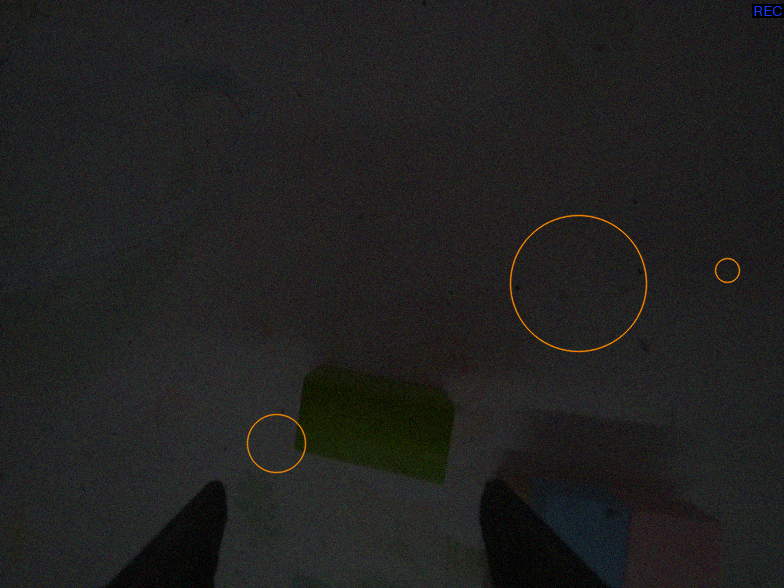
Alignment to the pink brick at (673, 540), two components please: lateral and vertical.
right 11.5 cm; down 3.3 cm
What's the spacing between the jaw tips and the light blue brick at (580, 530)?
9.2 cm
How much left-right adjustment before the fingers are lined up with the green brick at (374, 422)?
right 0.9 cm
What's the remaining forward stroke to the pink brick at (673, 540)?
0.7 cm
